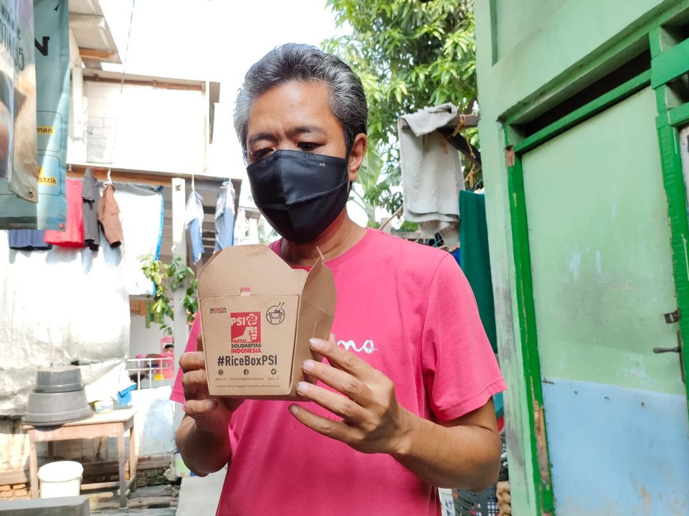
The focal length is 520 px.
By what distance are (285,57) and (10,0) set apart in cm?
122

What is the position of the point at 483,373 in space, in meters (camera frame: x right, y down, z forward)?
(0.29, 0.24, 1.08)

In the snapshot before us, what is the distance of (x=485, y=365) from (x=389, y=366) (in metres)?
0.20

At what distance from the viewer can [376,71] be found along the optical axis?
7.90 metres

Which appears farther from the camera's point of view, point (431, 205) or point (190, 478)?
point (190, 478)

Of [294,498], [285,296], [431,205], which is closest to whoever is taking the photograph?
[285,296]

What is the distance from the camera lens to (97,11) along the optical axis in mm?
6063

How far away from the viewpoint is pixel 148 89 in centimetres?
689

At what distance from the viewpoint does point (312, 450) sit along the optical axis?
1.08 meters

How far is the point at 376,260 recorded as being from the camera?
3.93 ft

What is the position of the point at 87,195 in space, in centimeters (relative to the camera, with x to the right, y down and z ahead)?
(-298, -73, 601)

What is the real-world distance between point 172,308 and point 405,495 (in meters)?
6.50

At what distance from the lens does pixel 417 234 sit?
7601 millimetres

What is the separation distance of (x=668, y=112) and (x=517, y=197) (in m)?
1.27

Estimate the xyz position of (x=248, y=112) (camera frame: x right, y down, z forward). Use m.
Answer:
(-0.23, -0.35, 1.27)

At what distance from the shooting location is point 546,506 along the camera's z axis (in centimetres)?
307

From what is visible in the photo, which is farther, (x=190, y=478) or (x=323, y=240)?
(x=190, y=478)

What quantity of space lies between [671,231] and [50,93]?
107 inches

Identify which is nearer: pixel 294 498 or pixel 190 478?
pixel 294 498

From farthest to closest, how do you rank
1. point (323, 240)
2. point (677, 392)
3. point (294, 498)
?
point (677, 392) > point (323, 240) > point (294, 498)

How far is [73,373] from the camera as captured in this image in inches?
224

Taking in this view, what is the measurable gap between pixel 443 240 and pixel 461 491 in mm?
2015

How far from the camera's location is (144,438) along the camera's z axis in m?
7.07
